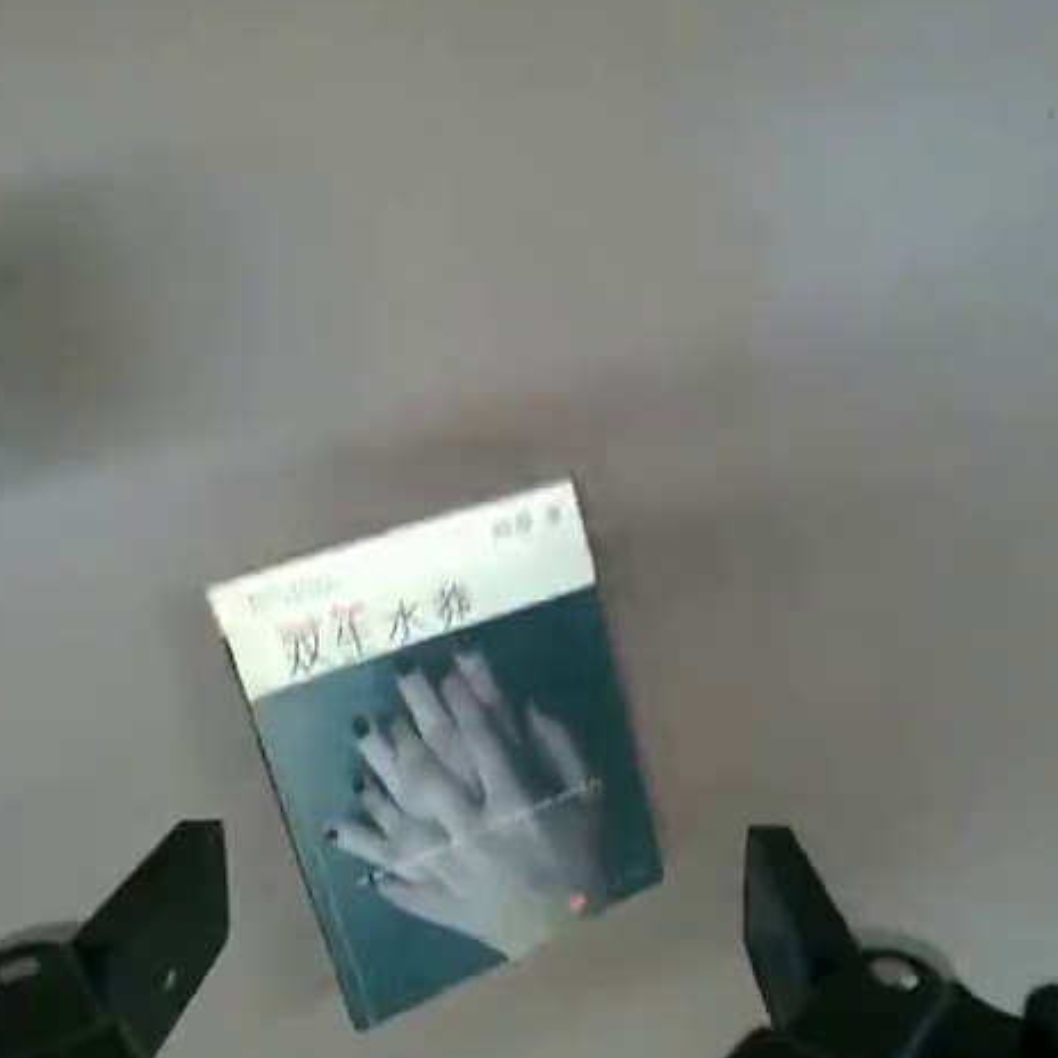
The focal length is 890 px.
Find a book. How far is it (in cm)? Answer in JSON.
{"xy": [425, 664], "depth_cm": 39.7}
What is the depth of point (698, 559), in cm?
44.3
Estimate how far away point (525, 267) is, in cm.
40.2
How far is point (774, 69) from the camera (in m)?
0.410
